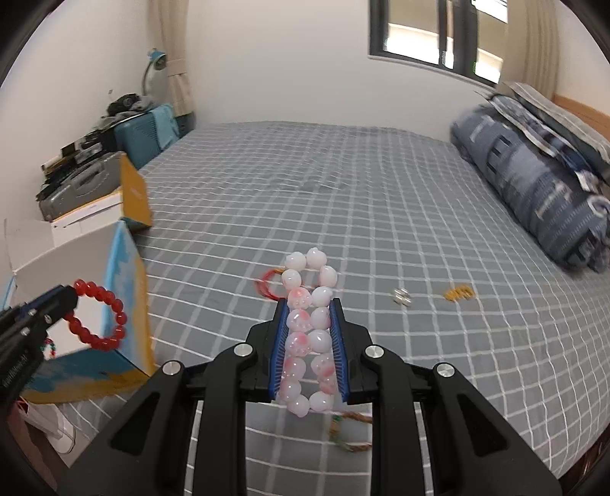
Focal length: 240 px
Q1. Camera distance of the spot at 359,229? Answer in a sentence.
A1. Measured from the camera, the spot at 359,229 is 48.6 cm away.

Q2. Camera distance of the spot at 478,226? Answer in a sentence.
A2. Measured from the camera, the spot at 478,226 is 51.8 cm away.

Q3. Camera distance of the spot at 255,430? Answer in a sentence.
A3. Measured from the camera, the spot at 255,430 is 19.3 cm away.

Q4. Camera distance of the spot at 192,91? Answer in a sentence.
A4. Measured from the camera, the spot at 192,91 is 98.6 cm away.

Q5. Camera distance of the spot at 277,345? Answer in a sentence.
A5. Measured from the camera, the spot at 277,345 is 8.1 cm away.

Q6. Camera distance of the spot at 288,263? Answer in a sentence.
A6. Measured from the camera, the spot at 288,263 is 12.6 cm away.

